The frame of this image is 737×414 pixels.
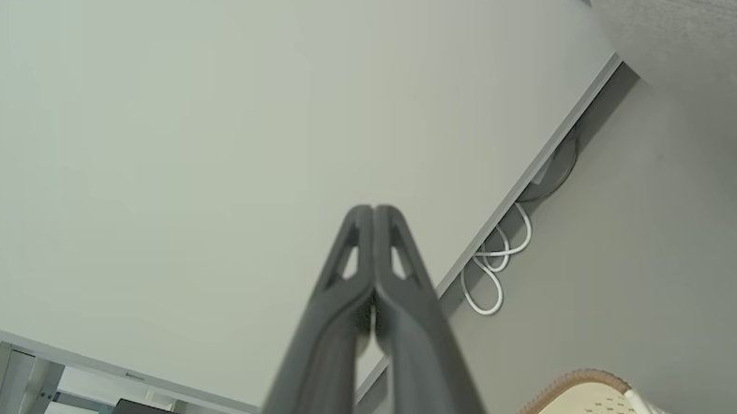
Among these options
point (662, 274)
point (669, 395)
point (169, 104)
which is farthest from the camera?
point (169, 104)

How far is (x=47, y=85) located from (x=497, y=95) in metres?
0.63

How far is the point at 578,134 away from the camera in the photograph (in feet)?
2.61

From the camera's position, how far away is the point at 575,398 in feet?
1.47

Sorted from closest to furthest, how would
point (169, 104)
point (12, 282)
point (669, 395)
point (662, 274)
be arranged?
point (669, 395), point (662, 274), point (169, 104), point (12, 282)

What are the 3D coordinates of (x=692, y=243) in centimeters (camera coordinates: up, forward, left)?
(-4.5, 53.8, -39.0)

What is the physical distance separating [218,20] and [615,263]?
0.63 m

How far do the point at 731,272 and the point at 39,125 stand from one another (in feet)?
2.91

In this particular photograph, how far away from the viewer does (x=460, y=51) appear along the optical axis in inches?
25.41

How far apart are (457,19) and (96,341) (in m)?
0.82

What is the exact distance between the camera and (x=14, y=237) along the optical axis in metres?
0.71

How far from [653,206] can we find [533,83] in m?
0.24

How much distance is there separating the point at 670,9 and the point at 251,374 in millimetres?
884

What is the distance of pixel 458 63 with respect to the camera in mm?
653

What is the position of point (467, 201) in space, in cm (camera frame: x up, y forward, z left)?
(0.9, 76.8, -16.6)

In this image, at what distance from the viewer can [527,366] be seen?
0.69 meters

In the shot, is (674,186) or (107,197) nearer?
(674,186)

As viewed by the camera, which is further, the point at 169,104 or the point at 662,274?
the point at 169,104

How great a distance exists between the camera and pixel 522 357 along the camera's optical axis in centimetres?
70.5

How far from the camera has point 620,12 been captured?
0.33m

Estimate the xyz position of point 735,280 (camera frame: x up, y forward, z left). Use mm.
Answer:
(-80, 478, -396)

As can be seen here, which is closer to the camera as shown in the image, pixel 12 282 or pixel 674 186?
pixel 674 186

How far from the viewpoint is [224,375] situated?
903mm
